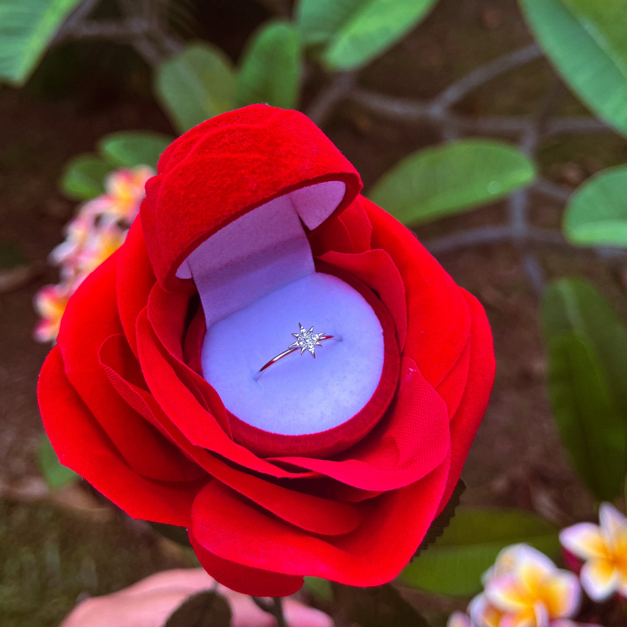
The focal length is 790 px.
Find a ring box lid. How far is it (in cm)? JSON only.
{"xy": [238, 180], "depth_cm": 14.5}
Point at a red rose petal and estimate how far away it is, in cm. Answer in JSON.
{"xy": [231, 476], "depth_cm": 14.7}
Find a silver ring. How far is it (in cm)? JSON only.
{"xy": [300, 345], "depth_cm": 17.6}
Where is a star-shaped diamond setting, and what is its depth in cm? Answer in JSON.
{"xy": [307, 340], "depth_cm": 17.6}
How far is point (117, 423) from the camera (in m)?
0.158
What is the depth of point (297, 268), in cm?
18.6
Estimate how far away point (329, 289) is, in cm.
18.5
